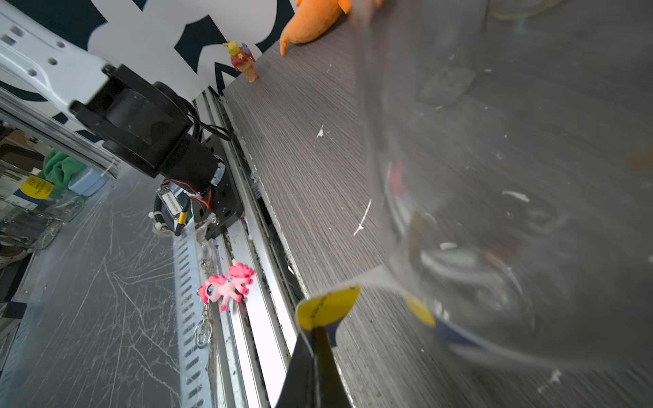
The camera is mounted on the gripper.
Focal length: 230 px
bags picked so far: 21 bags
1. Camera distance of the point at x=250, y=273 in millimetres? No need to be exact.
~234 mm
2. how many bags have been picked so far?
21 bags have been picked so far.
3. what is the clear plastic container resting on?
It's on the dark grey wood-grain tabletop.
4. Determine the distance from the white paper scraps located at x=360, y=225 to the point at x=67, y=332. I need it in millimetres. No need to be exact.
~462 mm
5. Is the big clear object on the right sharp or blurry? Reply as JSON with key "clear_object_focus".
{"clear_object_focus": "blurry"}
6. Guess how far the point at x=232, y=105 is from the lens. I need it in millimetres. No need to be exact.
~438 mm
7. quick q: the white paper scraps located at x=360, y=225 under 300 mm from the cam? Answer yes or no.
Yes
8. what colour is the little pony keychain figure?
Pink
